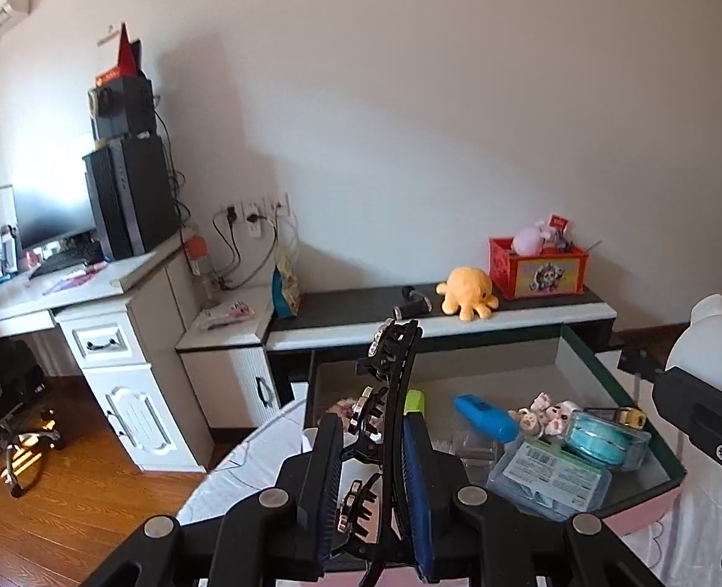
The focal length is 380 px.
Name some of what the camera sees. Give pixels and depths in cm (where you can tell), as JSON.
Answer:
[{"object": "pink storage box", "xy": [641, 510], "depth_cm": 17.6}, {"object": "clear plastic case", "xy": [551, 476]}, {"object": "blue tube", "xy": [484, 415], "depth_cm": 29.3}, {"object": "teal round case", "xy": [598, 443], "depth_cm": 22.7}]

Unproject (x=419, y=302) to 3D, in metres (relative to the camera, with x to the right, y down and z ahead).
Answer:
(0.185, 0.027, 1.196)

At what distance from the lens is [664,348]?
147.1 cm

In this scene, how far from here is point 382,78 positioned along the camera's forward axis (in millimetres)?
1158

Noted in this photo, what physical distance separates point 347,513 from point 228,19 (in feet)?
4.913

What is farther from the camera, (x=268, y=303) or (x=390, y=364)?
(x=268, y=303)

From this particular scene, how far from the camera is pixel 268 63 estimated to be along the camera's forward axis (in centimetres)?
112.1

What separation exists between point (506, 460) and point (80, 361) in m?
1.190

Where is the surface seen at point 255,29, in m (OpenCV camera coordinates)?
(-0.370, -0.940, 1.068)

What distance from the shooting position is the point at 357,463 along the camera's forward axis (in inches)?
4.34

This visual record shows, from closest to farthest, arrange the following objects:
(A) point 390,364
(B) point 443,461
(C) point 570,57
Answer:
(B) point 443,461, (A) point 390,364, (C) point 570,57

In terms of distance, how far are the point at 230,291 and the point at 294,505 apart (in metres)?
1.389

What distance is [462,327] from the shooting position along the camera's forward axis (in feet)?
3.616

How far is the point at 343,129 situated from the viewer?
48.24 inches

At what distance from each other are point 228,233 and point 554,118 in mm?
1301

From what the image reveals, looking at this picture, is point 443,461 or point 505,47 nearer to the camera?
point 443,461

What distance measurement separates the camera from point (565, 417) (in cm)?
27.7

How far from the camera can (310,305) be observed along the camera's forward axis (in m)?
1.346
